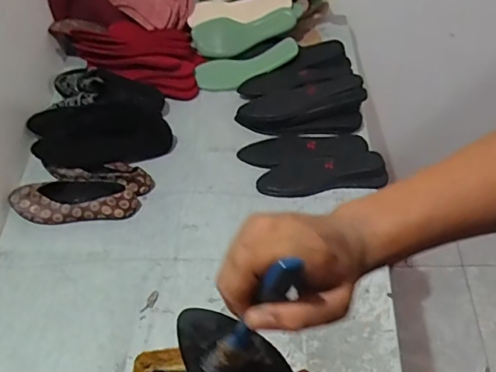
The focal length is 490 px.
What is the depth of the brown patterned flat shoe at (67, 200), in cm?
90.1
